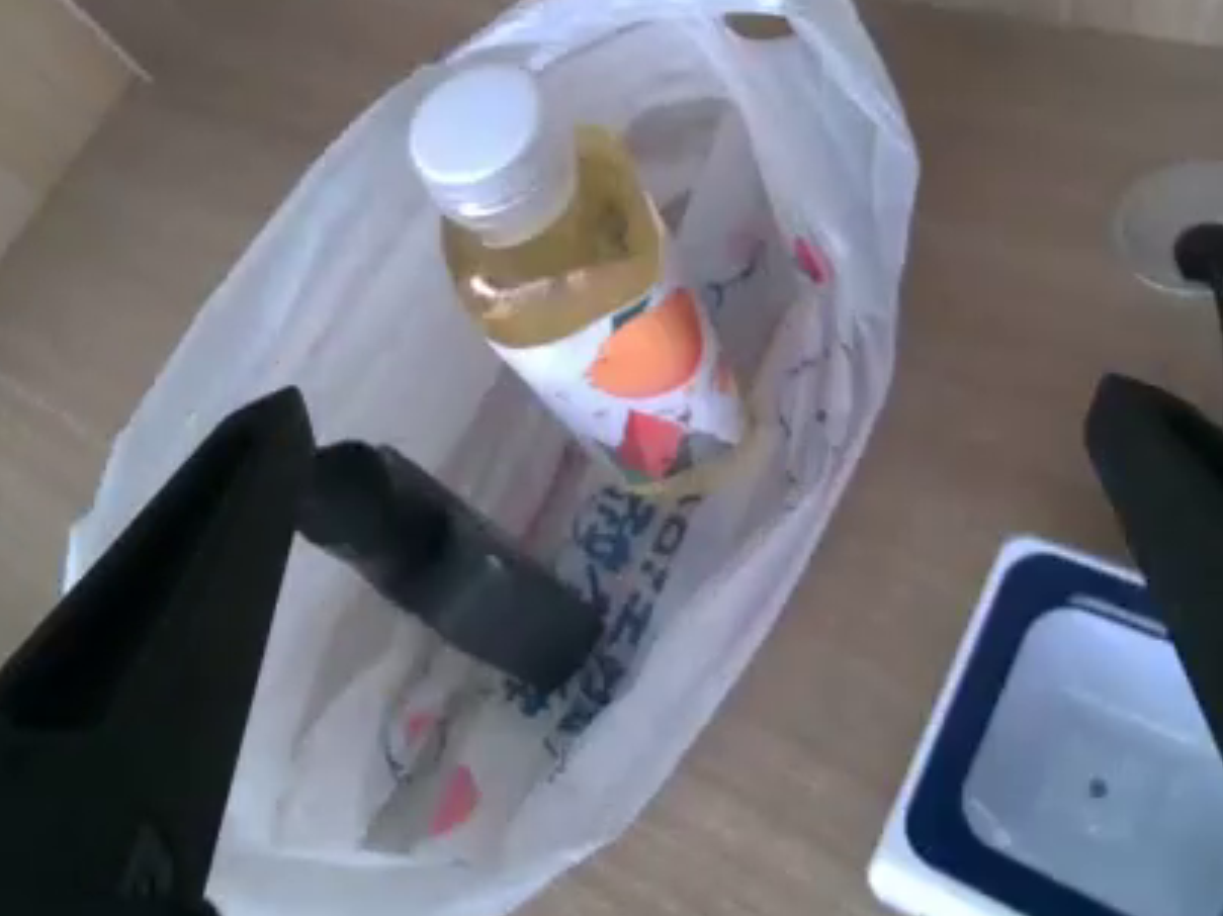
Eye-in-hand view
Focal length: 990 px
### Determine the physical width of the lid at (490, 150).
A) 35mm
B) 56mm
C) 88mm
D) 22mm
A)

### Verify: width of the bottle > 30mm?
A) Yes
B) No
A)

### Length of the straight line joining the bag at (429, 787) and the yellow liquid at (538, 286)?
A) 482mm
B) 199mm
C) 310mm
B)

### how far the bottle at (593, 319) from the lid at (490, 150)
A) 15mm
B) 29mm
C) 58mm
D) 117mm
C)

